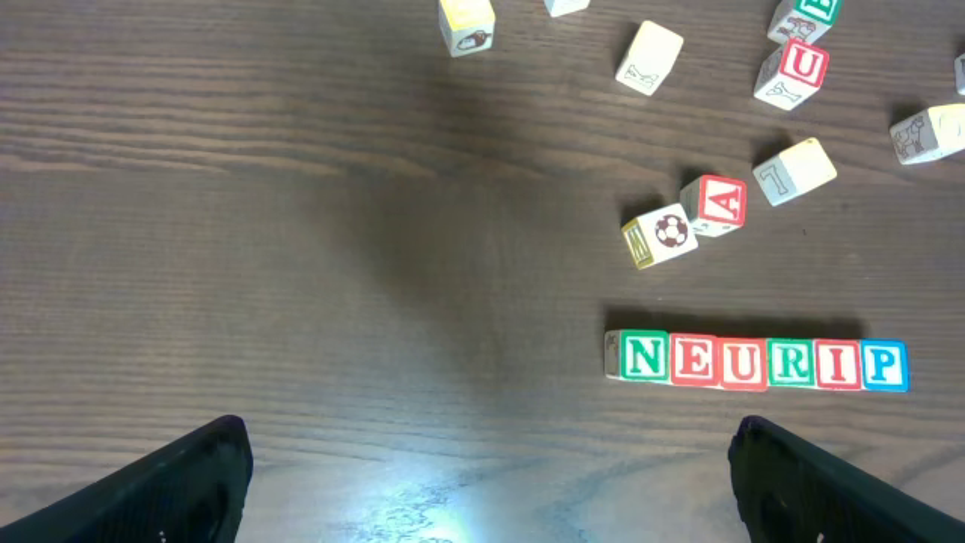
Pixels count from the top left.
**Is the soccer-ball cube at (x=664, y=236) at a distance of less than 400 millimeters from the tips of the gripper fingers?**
yes

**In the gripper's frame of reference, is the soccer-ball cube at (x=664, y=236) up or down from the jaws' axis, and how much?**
39 millimeters down

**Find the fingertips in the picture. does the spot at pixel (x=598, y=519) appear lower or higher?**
lower

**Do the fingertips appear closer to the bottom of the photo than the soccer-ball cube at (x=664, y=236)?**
yes

